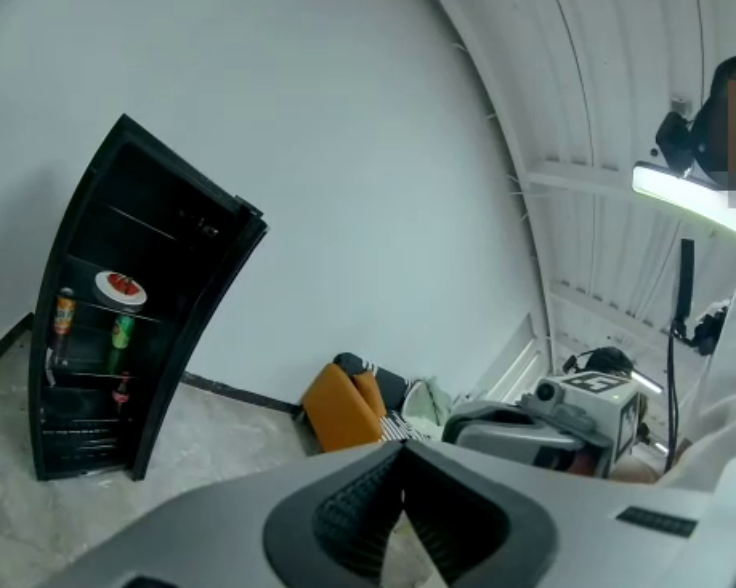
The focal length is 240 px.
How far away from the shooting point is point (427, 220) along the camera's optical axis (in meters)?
1.589

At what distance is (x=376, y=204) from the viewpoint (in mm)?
1411

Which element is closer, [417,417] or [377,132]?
[377,132]

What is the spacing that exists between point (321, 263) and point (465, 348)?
1592 mm

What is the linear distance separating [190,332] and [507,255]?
2.338 m

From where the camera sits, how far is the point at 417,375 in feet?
6.576

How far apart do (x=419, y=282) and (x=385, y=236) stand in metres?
0.437

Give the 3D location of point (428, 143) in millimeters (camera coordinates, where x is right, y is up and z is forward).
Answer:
(358, 971, 1408)

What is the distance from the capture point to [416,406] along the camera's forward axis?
1838 millimetres

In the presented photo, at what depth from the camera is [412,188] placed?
1472 millimetres

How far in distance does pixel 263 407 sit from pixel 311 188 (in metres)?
1.434

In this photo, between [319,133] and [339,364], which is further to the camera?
[339,364]

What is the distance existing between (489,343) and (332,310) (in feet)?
5.791

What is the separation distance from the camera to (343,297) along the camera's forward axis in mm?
1515

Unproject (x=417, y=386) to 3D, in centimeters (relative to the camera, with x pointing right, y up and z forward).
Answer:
(40.7, -78.1, 189.9)

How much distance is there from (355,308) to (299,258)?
0.473 meters

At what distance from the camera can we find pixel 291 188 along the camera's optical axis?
3.926 ft

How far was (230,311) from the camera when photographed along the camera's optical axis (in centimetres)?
125.4

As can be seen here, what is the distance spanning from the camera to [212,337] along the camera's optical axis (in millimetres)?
1250

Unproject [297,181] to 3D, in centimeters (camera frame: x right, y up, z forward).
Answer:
(-36.4, 57.1, 119.8)

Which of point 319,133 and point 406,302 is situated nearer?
point 319,133
